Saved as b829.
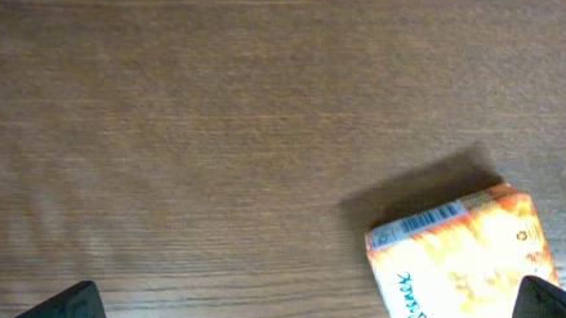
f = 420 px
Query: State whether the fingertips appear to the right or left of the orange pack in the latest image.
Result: Left.
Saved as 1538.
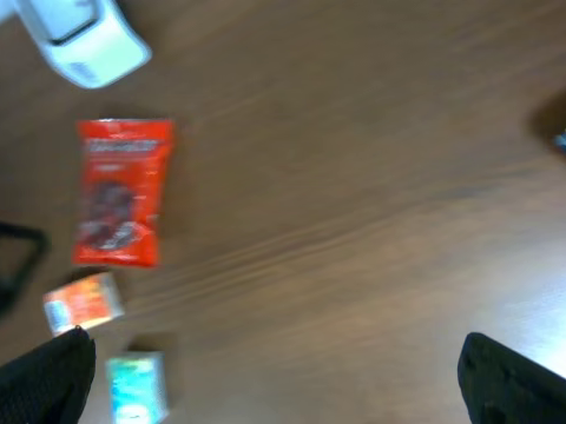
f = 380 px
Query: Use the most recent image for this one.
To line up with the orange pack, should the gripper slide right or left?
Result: Left.
